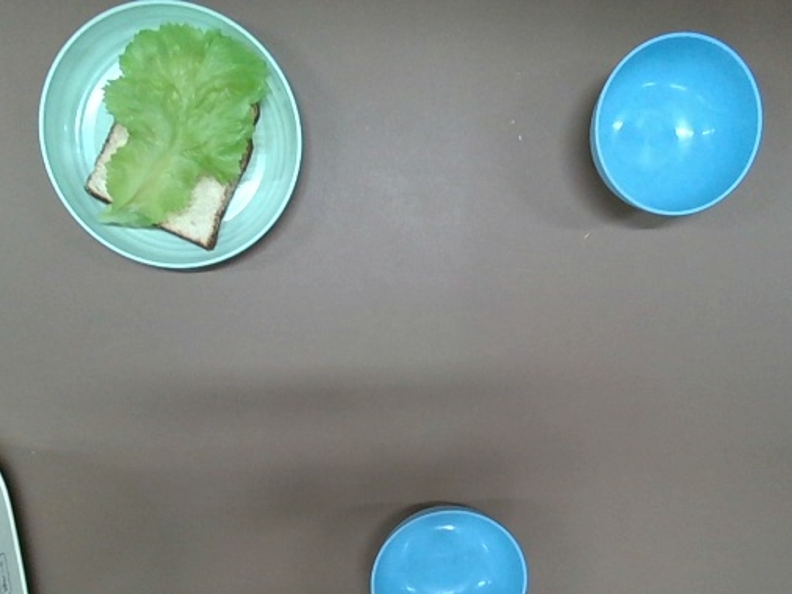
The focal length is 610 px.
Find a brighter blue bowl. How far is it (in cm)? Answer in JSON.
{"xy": [676, 123], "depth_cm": 51.0}
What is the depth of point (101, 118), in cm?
47.7
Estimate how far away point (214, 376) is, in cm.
52.7
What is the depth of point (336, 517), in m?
0.56
